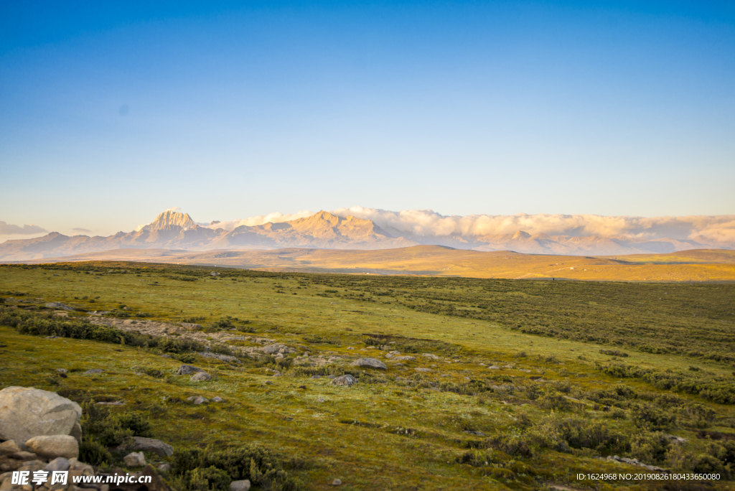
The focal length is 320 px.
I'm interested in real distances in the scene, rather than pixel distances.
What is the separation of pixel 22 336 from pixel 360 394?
16.5 m

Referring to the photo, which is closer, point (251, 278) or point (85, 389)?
point (85, 389)

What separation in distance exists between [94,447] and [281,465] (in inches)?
153

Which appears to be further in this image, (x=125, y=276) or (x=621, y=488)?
(x=125, y=276)

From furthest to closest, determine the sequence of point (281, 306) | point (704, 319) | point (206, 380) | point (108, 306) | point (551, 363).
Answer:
point (704, 319), point (281, 306), point (108, 306), point (551, 363), point (206, 380)

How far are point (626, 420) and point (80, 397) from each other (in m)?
20.9

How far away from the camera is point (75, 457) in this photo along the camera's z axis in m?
5.71

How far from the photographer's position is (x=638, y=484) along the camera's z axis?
8.54m

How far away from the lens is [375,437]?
10.5m

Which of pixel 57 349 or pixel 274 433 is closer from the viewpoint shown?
pixel 274 433

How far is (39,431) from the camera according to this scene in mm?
6105

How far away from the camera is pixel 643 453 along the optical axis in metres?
10.9

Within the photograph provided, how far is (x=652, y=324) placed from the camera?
48438 mm

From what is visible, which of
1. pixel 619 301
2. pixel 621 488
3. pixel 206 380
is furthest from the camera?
pixel 619 301

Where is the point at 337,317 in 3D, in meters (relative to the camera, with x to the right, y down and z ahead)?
(-3.70, 8.96, 40.03)

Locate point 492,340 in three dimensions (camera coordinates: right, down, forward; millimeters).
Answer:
(13091, 9998, 33875)

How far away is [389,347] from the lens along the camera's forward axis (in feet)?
92.3

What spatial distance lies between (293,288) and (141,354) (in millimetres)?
51650

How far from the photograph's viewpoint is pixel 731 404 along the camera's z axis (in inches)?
688

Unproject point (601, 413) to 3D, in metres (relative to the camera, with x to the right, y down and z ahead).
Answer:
(11.06, 7.94, 15.20)

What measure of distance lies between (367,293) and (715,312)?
222 feet

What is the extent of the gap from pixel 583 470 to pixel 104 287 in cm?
5727

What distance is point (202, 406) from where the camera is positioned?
1080 centimetres
